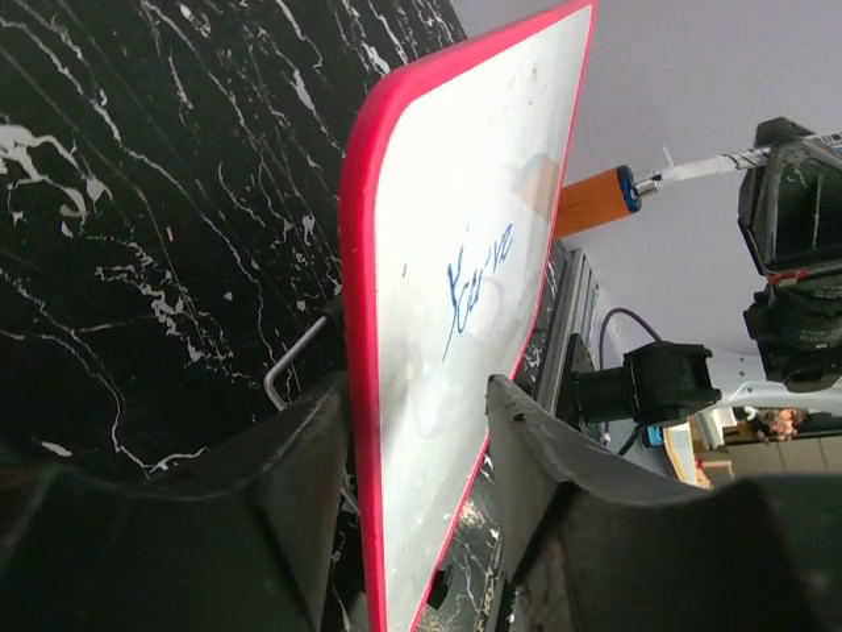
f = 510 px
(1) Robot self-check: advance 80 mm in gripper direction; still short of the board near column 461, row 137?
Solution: No.
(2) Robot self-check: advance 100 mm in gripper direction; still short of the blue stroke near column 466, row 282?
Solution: No.
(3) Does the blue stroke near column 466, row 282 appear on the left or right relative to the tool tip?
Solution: right
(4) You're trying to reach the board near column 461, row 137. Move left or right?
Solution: right
